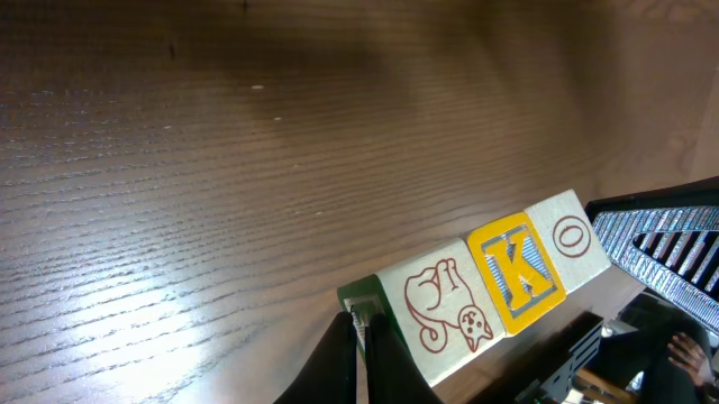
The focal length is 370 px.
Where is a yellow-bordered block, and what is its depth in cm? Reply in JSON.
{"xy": [518, 271], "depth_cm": 10.3}
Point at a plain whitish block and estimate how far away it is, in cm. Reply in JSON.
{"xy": [560, 220], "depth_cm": 11.3}
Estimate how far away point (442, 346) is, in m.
0.090
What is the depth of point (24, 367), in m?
0.142
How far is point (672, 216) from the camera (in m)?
0.116
